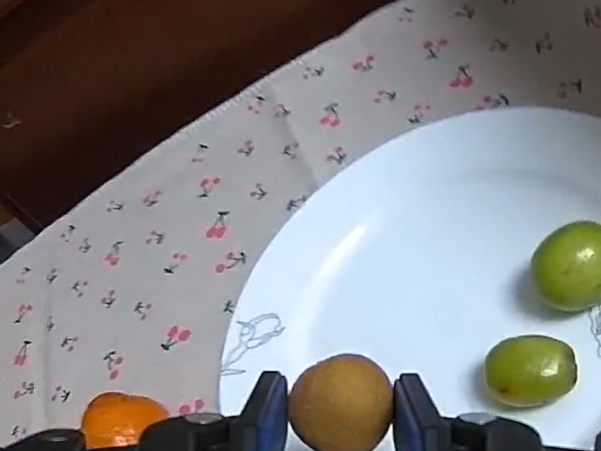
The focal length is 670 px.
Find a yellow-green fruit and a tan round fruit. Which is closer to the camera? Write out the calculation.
Yellow-green fruit: at (527, 371), depth ≈ 20.6 cm
Tan round fruit: at (338, 407), depth ≈ 14.2 cm
Depths: 14.2 < 20.6
Closer: tan round fruit
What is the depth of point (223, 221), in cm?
36.3
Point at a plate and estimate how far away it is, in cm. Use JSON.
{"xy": [402, 265], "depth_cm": 28.3}
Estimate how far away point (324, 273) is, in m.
0.30
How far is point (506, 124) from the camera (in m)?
0.29
